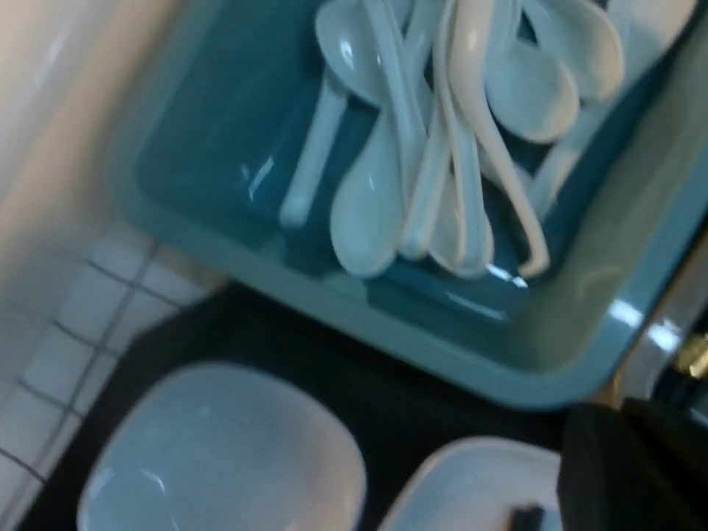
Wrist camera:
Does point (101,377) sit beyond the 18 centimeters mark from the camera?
Yes.
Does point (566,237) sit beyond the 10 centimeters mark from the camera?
Yes.
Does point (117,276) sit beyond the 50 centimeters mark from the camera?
No.
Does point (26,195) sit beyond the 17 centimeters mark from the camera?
Yes.
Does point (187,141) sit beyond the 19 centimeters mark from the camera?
Yes.
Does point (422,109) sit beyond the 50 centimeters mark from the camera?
No.
